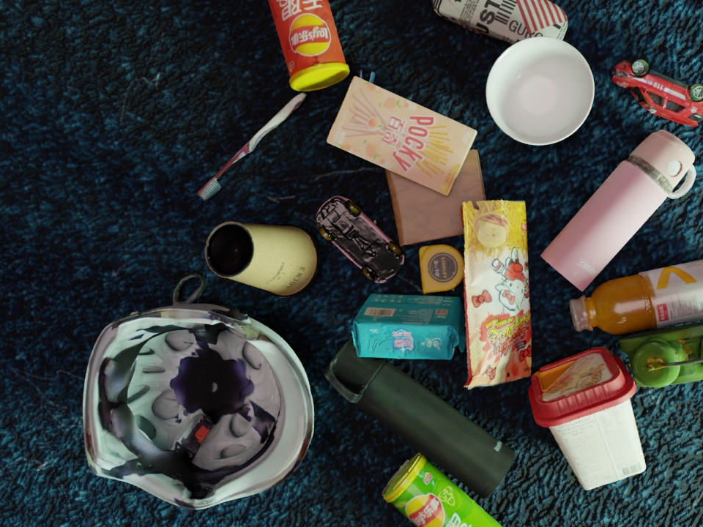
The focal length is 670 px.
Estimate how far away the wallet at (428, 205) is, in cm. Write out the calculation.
Edges: (392, 207), (484, 189)
Real span across the line of sight ≈ 11.4 cm
Span in pixels = √((484 − 392)² + (207 − 189)²) = 94 px
Depth = focal length × real span / span in pixels = 670 × 11.4 / 94 = 81.3 cm
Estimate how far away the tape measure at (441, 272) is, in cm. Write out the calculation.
Edges: (441, 244), (441, 291)
Real span across the line of sight ≈ 5.8 cm
Span in pixels = 291 − 244 = 47 px
Depth = focal length × real span / span in pixels = 670 × 5.8 / 47 = 82.7 cm
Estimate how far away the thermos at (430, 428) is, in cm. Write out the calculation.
Edges: (334, 356), (503, 480)
Real span across the line of sight ≈ 24.9 cm
Span in pixels = √((503 − 334)² + (480 − 356)²) = 210 px
Depth = focal length × real span / span in pixels = 670 × 24.9 / 210 = 79.4 cm
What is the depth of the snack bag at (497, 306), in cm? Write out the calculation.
Edges: (494, 200), (499, 384)
Real span across the line of sight ≈ 21.1 cm
Span in pixels = √((499 − 494)² + (384 − 200)²) = 184 px
Depth = focal length × real span / span in pixels = 670 × 21.1 / 184 = 76.8 cm
